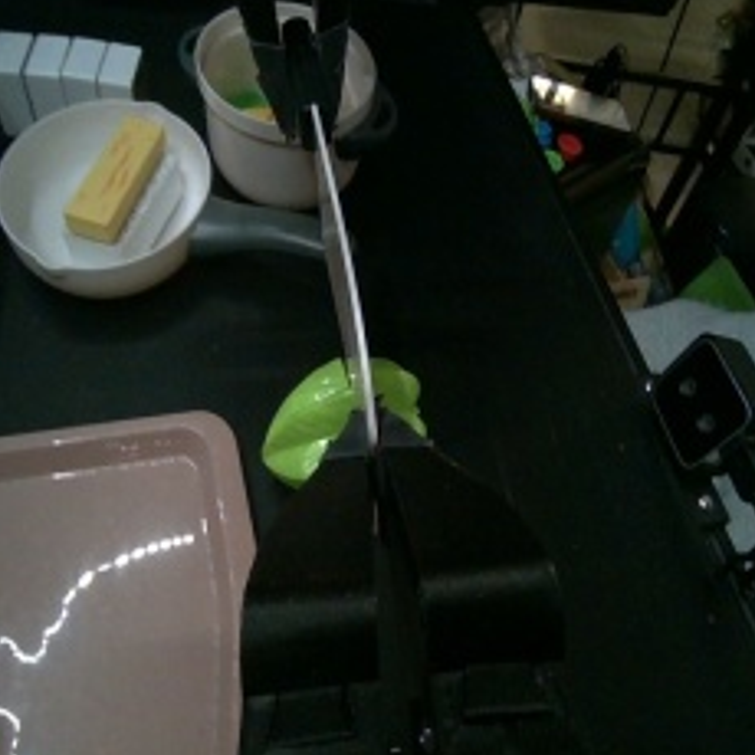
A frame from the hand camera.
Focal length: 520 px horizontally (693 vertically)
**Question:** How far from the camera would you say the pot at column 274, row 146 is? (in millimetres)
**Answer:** It's roughly 305 mm from the lens.

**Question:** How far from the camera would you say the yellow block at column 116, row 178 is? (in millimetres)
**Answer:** It's roughly 287 mm from the lens.

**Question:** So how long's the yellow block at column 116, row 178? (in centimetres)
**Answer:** Probably 7.4 cm.

